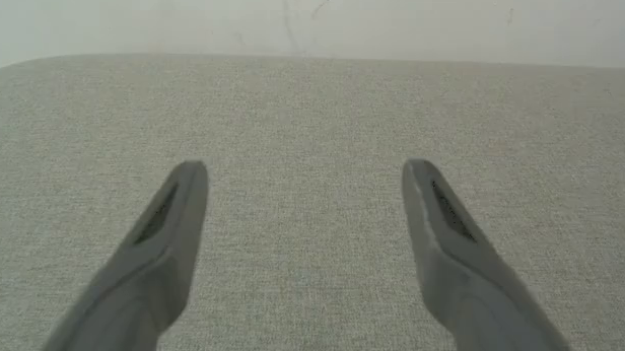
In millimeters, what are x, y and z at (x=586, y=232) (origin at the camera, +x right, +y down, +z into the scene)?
(144, 30, 268)

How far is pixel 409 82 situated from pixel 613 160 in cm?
16.0

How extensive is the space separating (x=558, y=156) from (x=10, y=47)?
2.127 feet

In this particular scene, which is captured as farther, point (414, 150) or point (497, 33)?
point (497, 33)

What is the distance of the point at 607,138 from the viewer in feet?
1.116

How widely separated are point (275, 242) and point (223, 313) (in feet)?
0.146

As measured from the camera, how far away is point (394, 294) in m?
0.242

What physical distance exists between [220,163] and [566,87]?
292 mm

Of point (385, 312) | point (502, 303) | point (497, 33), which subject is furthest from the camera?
point (497, 33)

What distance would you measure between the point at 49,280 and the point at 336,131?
0.615 ft

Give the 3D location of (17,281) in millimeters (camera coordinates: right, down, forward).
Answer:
(-144, 51, 257)

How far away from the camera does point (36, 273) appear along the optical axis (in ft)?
0.852

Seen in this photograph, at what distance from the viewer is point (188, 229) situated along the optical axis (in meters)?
0.090

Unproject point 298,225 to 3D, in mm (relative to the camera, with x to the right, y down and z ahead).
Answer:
(-7, 26, 274)

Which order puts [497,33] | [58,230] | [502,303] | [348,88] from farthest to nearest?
1. [497,33]
2. [348,88]
3. [58,230]
4. [502,303]

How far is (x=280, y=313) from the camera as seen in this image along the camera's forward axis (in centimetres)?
23.7

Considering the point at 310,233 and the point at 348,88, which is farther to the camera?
the point at 348,88

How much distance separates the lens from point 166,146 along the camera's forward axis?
0.334 m

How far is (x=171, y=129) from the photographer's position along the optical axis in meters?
0.351

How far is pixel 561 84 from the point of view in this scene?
41.2cm

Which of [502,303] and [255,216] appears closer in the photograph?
[502,303]

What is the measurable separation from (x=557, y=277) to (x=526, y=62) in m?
0.450

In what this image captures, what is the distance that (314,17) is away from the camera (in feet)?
1.947
